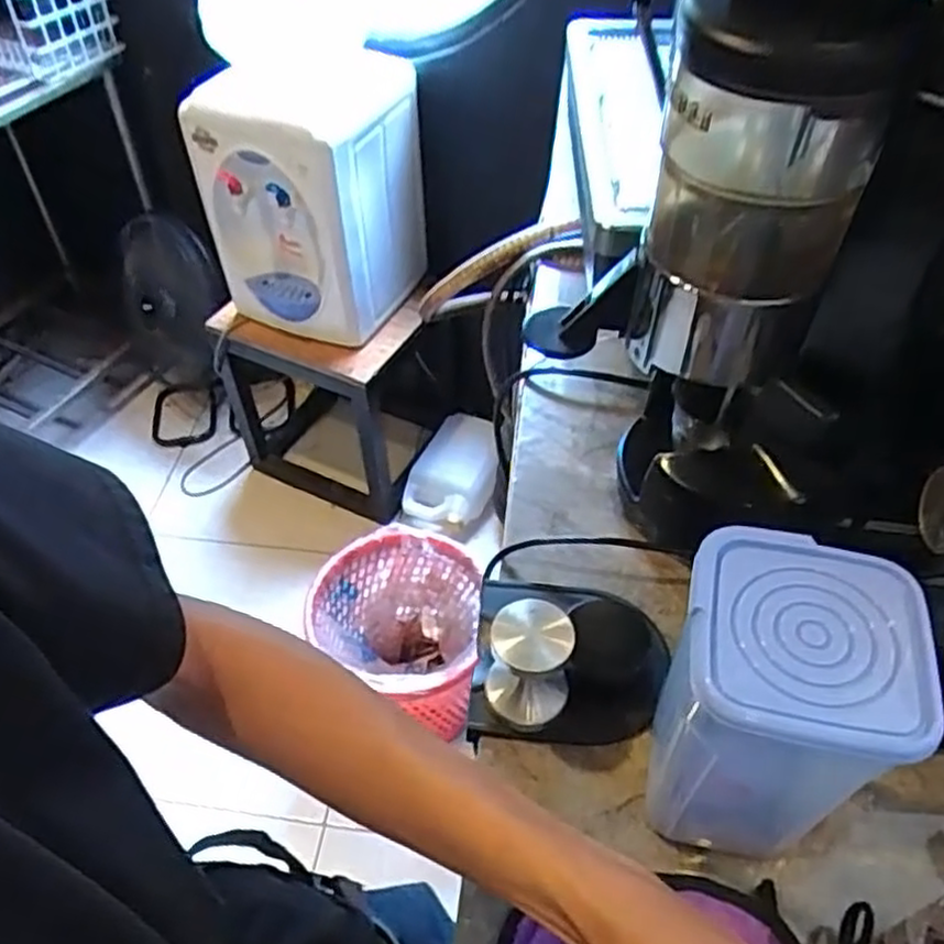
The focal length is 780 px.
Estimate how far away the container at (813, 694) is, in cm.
42.3
